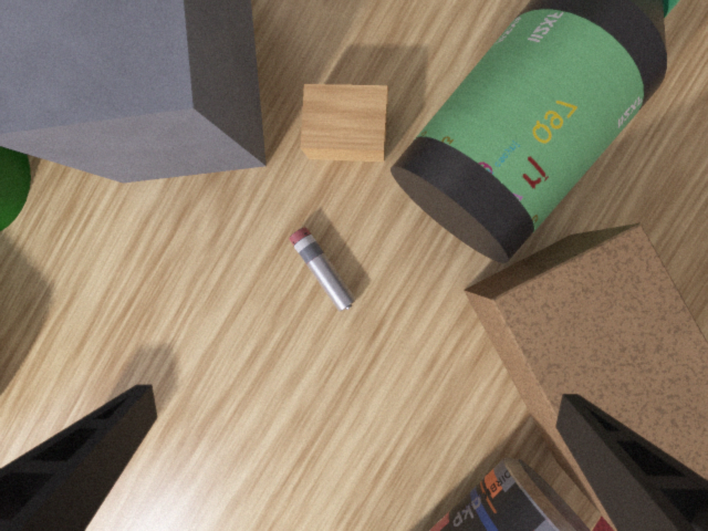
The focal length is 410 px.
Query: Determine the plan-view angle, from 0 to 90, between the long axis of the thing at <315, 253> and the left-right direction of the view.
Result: 55 deg.
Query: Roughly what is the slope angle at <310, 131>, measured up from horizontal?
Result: 0 deg.
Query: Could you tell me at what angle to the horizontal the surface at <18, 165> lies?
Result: 90 deg.
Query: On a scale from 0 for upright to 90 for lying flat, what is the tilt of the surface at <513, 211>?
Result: 58 deg.
